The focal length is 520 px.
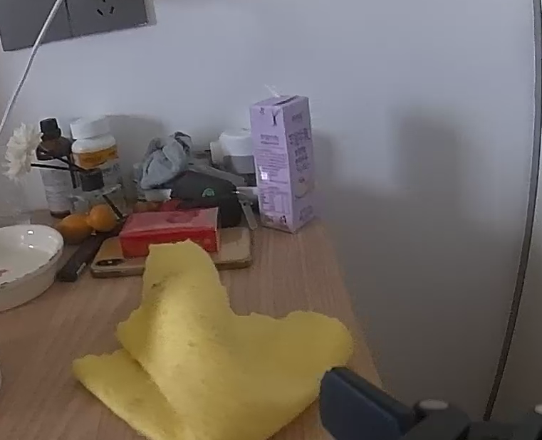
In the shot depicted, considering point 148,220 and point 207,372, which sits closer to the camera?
point 207,372

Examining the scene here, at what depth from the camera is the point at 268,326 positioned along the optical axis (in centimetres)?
33.4

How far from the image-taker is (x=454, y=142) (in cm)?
63.1

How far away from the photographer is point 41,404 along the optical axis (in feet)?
0.97

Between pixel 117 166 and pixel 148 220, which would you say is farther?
pixel 117 166

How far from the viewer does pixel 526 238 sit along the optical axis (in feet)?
2.24

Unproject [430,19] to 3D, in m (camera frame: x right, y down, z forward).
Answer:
(0.193, -0.228, 0.572)

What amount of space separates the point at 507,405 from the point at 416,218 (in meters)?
0.35

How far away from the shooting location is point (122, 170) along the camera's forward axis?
0.60 metres

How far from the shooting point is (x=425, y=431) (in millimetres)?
80

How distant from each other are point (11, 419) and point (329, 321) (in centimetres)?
20.6

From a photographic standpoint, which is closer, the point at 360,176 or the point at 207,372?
the point at 207,372

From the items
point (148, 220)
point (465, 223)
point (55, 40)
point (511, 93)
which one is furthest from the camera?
point (465, 223)

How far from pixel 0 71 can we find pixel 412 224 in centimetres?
53.1

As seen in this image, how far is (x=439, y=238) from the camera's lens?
2.226 ft

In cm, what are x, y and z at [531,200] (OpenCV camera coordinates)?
(35.4, -2.9, 66.0)

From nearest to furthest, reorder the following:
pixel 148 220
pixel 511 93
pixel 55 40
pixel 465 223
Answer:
pixel 148 220 < pixel 55 40 < pixel 511 93 < pixel 465 223

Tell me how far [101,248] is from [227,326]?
0.716 feet

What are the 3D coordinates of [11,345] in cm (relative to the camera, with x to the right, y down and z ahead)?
(-18.7, 9.3, 35.1)

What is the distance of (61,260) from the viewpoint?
18.38 inches

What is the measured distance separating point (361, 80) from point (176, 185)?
243 mm

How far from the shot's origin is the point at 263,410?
10.16 inches

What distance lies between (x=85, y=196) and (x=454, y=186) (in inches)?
17.41
